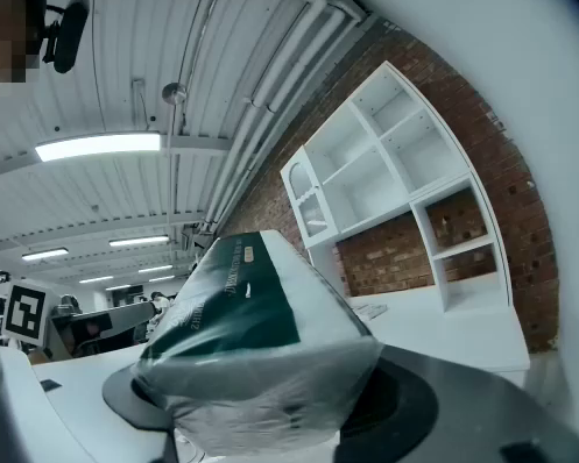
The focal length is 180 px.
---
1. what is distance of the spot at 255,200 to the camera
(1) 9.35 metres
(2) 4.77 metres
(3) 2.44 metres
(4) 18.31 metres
3
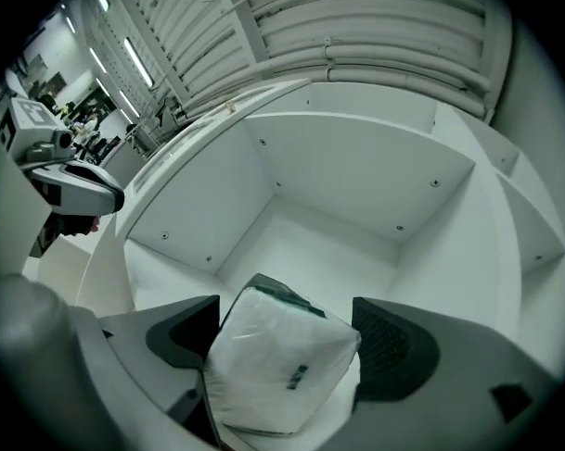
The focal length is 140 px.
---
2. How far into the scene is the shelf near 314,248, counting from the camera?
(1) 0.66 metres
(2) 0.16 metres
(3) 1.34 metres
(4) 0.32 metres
4
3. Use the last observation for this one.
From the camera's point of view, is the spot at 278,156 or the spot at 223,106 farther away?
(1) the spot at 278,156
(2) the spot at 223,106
2
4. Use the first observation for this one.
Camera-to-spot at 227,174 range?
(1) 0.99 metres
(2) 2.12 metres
2
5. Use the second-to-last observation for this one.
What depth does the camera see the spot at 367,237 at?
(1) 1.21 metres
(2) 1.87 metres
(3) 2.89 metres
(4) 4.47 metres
1
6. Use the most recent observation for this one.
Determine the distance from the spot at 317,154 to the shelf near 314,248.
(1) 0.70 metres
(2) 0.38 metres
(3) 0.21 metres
3
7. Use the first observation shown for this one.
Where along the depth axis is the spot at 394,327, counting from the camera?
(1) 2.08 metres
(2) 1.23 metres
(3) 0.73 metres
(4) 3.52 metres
3
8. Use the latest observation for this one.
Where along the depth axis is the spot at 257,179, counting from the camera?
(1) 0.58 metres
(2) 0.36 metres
2
